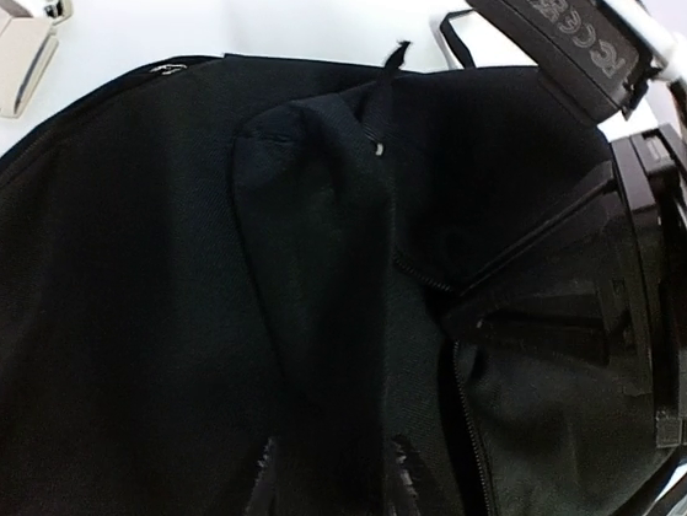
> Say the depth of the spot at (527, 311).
~13.7 cm
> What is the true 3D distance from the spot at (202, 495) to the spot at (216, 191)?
~11.5 cm
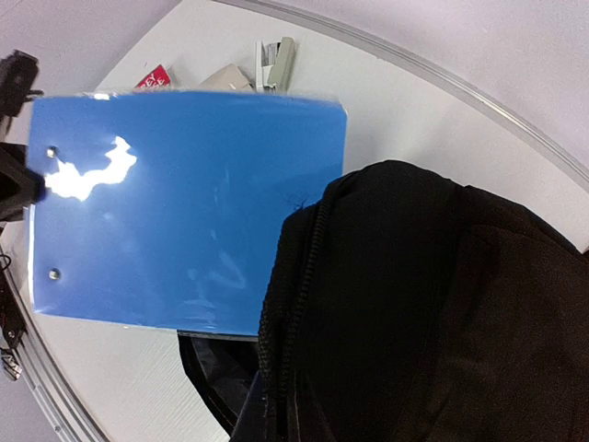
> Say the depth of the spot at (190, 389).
~34.4 cm
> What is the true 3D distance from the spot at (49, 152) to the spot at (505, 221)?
~38.4 cm
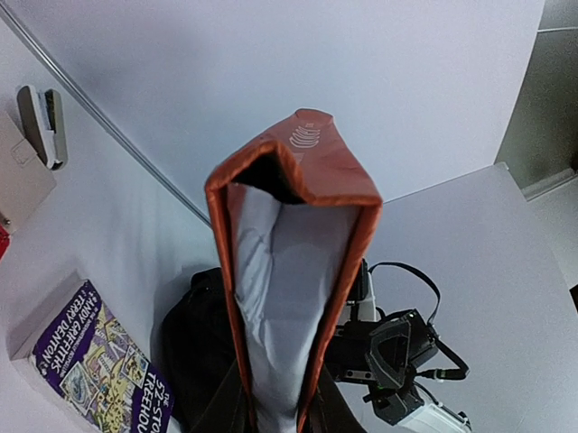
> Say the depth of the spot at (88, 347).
~24.5 cm
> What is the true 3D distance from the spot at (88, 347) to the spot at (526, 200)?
~119.4 cm
